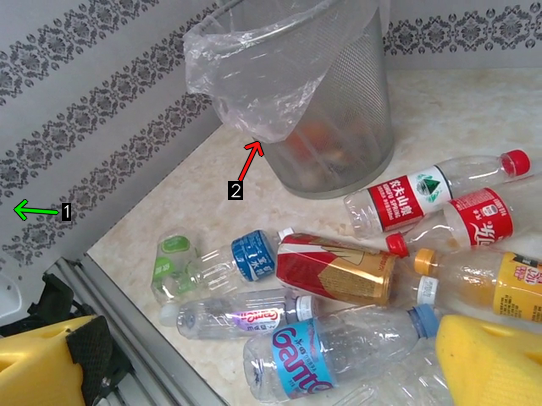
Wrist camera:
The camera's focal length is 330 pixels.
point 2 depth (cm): 49.2
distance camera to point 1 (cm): 67.4
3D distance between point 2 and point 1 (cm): 54.2
